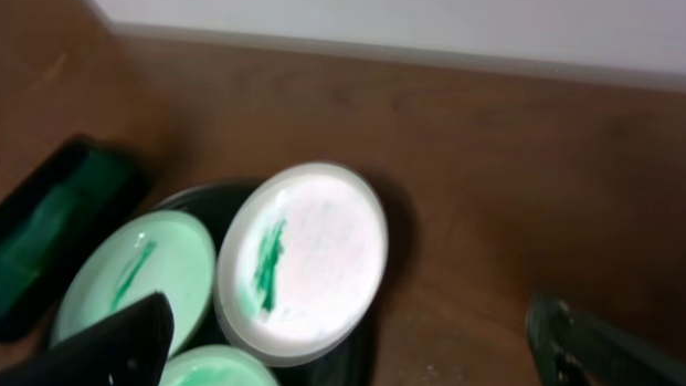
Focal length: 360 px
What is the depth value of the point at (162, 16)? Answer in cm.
73 centimetres
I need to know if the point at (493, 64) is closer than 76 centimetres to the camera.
yes
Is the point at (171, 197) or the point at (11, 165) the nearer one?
the point at (171, 197)
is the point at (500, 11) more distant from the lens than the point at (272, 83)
no
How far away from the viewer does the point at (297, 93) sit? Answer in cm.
52 centimetres
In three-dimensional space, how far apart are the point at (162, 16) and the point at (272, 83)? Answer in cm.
38 centimetres
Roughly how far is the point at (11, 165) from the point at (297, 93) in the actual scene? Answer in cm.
54 centimetres
